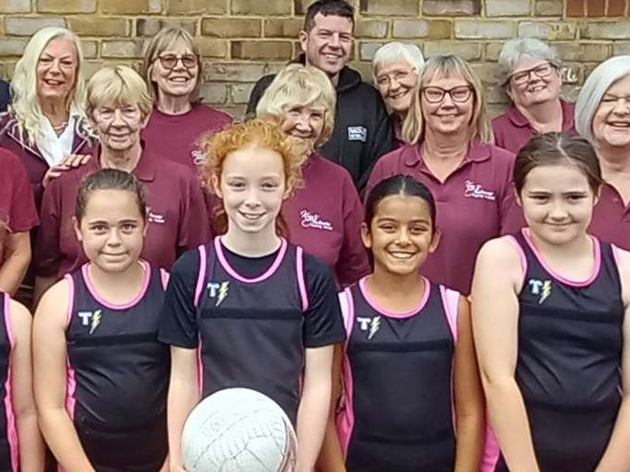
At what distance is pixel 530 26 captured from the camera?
4570mm

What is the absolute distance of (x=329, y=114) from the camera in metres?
3.35

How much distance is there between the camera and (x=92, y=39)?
416cm

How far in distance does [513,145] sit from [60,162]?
5.75 ft

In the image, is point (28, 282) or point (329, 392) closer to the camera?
point (329, 392)

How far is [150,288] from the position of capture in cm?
268

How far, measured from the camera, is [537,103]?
392 cm

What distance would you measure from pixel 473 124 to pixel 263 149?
1.09 m

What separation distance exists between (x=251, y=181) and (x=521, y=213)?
38.2 inches

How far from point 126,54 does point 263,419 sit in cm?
234

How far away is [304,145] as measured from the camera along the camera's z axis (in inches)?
128

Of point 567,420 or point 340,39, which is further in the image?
point 340,39

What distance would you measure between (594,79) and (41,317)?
195cm

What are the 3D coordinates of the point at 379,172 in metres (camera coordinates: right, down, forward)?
(0.21, -0.22, 3.44)

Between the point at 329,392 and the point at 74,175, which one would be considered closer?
the point at 329,392

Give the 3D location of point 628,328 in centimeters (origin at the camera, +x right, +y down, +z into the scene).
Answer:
(80, 24, 274)

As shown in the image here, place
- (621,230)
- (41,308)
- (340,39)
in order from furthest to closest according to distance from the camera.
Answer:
(340,39)
(621,230)
(41,308)

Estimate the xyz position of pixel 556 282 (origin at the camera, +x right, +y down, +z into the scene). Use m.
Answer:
(0.63, 0.12, 2.75)

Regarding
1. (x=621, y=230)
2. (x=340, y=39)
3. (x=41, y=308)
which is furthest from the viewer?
(x=340, y=39)

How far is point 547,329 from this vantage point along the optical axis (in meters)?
2.74

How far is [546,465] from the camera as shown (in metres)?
2.78

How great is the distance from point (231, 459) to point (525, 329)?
0.91 metres

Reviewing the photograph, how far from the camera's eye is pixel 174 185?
3.22 metres
